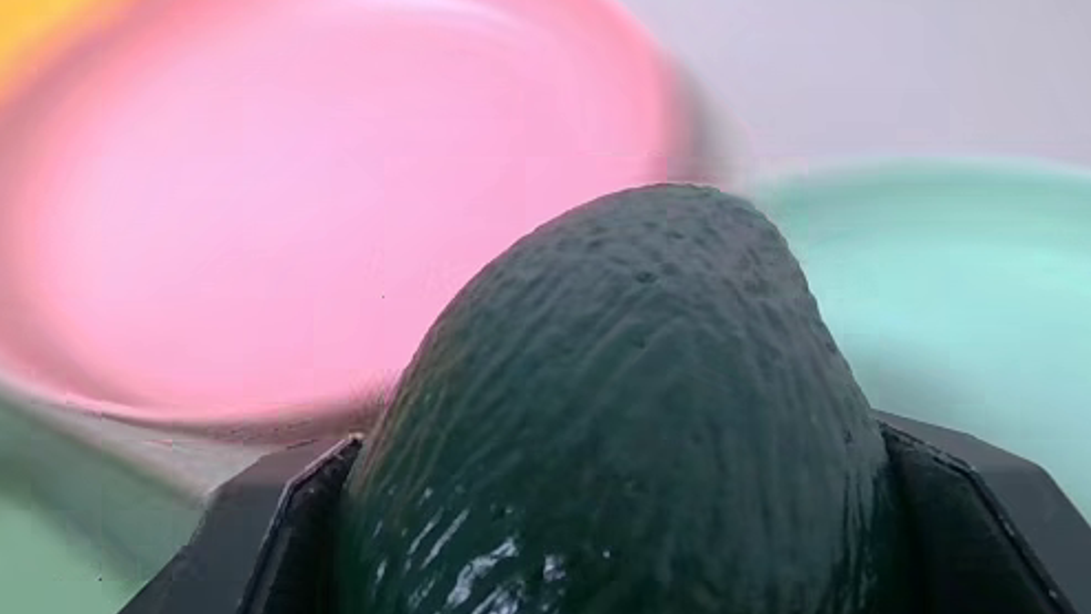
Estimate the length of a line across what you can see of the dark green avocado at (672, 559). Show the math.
Actual size ≈ 5.0 cm
Endpoints: (336, 559), (904, 559)
Apparent size = 904 − 336 = 568 px
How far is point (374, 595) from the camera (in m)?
0.070
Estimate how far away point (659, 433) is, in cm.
6.8
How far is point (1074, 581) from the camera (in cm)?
6.4
